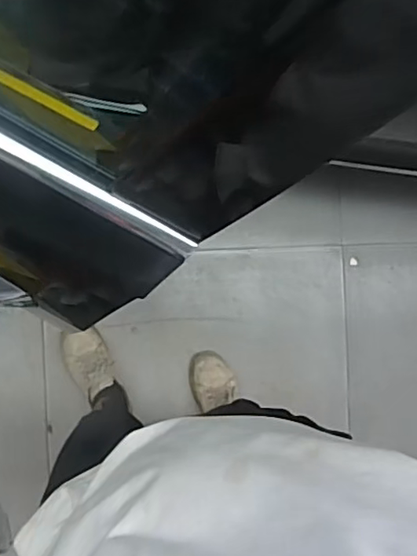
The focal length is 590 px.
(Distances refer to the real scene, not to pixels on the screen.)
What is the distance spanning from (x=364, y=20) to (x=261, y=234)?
0.992 m

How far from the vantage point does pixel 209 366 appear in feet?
4.771

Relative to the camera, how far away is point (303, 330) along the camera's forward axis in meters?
1.566

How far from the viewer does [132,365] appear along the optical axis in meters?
1.460

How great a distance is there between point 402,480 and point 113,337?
1.163 meters

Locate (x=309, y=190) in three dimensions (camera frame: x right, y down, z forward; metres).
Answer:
(0.243, -0.215, 1.543)

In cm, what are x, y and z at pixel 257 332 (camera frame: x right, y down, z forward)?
(11.8, 14.6, 154.0)

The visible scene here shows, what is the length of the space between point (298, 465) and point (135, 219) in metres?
0.245

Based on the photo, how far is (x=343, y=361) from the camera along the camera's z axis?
156.4cm

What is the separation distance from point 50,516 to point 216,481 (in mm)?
239

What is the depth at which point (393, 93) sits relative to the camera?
1.876 feet

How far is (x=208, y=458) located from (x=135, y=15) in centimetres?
71.7

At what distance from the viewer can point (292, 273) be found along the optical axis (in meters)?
1.563

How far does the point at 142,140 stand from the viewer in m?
0.841

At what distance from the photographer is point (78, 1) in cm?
114.0

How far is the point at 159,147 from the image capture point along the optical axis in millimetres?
842

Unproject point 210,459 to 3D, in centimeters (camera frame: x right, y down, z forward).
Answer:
(-0.1, 11.8, 37.6)
